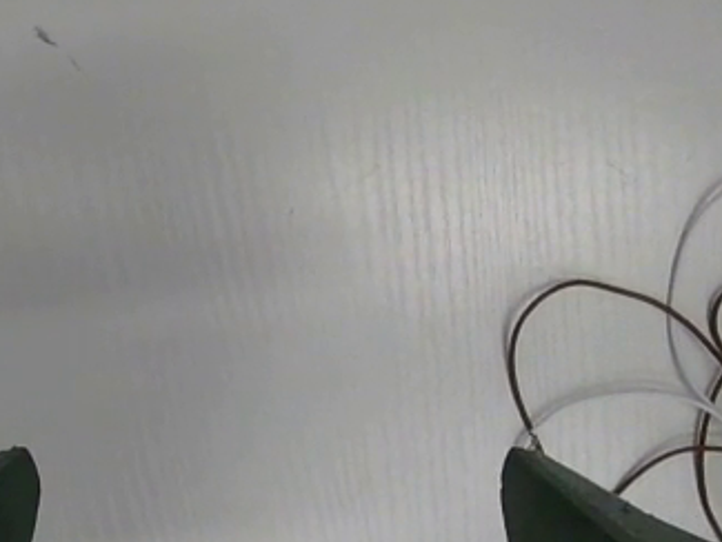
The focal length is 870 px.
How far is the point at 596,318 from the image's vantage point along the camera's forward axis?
28.3 centimetres

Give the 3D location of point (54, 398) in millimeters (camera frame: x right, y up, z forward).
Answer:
(-96, -40, 263)

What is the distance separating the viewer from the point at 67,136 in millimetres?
257

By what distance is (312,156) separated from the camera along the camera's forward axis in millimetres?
267

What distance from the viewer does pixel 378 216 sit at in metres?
0.271

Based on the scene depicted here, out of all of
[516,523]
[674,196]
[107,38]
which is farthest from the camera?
[674,196]

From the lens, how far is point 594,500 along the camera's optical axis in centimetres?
11.5

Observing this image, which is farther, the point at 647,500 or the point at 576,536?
the point at 647,500

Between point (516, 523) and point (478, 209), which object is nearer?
point (516, 523)

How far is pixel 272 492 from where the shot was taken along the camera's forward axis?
0.275m

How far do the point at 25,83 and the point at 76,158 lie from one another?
0.026 meters

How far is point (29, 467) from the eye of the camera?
0.142m

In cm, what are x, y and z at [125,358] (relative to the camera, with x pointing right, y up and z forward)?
(-7.3, -2.7, 26.5)

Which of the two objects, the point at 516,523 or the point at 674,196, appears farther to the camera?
the point at 674,196

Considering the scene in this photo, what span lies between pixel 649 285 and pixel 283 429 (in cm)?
12.4

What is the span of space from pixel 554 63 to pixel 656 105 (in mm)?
34

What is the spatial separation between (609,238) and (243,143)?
4.60 inches

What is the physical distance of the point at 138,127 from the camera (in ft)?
0.853

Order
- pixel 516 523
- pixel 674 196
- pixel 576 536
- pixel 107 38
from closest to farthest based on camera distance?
pixel 576 536
pixel 516 523
pixel 107 38
pixel 674 196

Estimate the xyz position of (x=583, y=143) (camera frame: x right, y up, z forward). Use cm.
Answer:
(6.7, 3.8, 27.7)

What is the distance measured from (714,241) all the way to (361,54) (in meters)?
0.124

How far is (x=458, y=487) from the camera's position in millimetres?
282

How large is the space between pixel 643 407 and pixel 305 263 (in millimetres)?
119
